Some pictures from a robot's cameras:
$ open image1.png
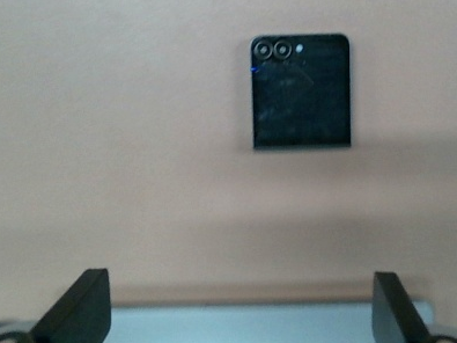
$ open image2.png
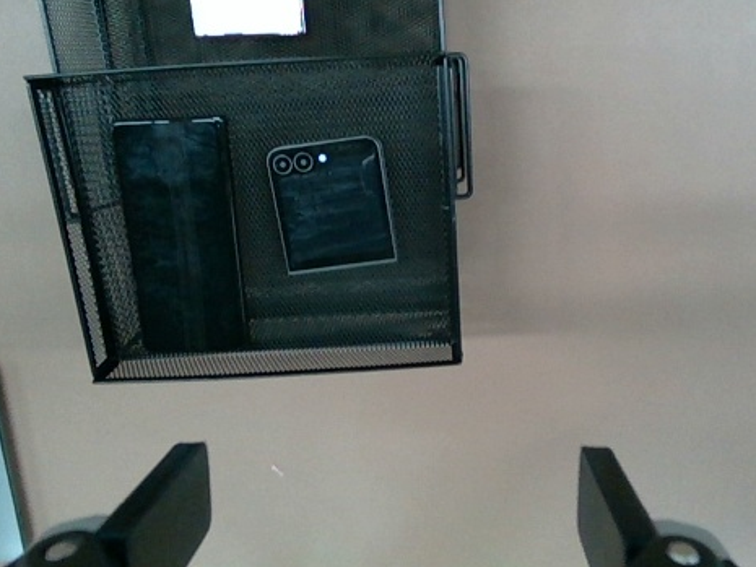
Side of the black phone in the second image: left.
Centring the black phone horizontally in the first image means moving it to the left.
